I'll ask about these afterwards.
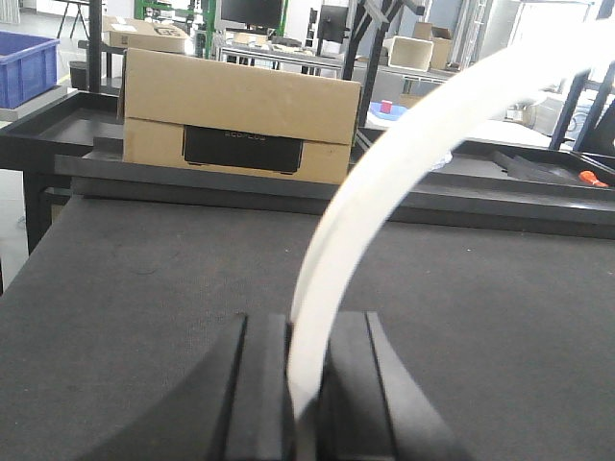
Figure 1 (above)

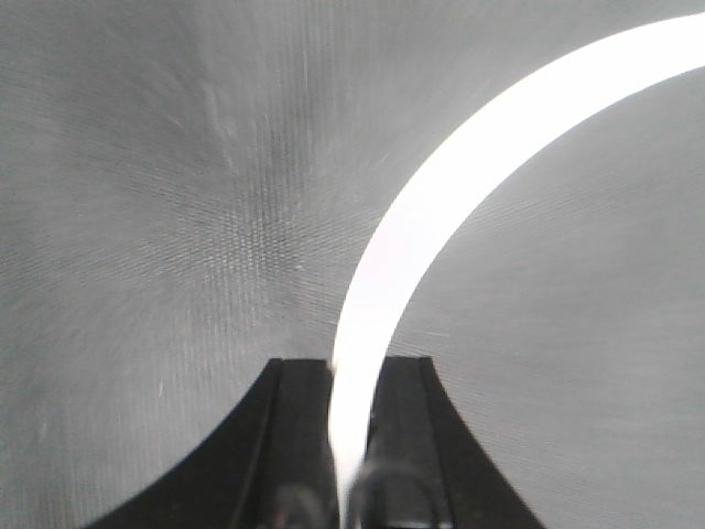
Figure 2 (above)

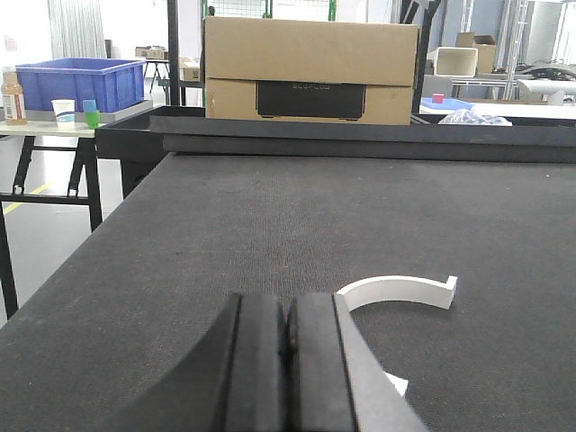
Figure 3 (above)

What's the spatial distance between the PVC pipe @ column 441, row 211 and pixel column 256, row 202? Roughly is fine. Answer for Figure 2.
0.11 m
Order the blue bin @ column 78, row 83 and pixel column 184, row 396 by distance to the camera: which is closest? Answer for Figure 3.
Pixel column 184, row 396
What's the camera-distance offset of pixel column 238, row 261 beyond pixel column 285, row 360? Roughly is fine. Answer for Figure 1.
0.71 m
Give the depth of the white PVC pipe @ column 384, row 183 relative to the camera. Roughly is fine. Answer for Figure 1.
0.08 m
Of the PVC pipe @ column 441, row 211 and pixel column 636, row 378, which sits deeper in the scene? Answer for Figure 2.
Pixel column 636, row 378
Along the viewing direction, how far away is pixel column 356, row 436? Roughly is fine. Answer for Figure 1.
0.07 m
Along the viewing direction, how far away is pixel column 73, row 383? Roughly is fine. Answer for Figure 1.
0.51 m
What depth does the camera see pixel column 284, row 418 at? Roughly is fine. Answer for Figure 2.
0.09 m
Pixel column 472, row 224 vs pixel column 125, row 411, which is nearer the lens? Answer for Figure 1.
Pixel column 125, row 411
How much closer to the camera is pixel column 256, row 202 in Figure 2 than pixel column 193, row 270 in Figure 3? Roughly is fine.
0.28 m
